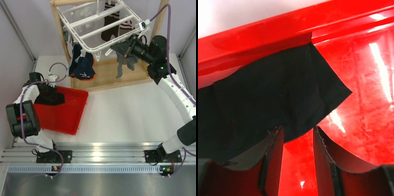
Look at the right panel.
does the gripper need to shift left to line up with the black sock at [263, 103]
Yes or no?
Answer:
yes
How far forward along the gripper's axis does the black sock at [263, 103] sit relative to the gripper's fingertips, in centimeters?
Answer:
3.8
